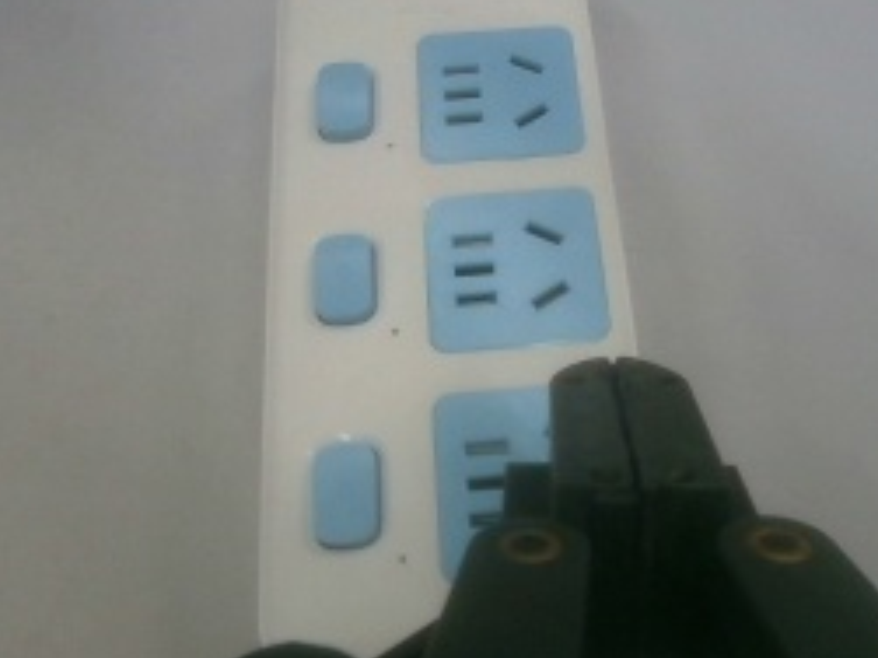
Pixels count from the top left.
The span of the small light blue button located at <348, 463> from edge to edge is 12 millimeters.
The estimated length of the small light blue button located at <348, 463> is 18 millimeters.
